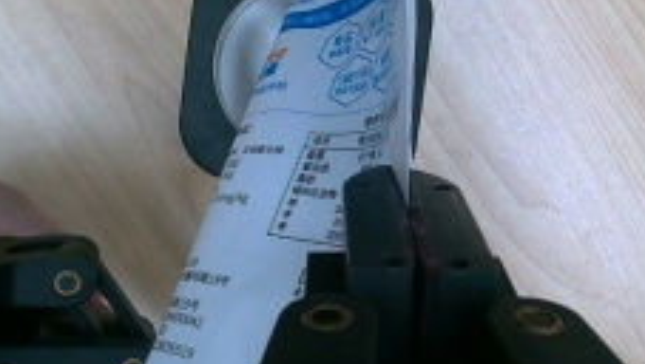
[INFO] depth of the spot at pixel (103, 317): 13.2 centimetres
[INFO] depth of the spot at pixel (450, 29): 27.5 centimetres
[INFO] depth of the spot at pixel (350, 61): 14.3 centimetres
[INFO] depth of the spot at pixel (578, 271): 28.4 centimetres
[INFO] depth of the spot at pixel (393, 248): 8.5 centimetres
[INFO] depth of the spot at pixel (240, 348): 10.8 centimetres
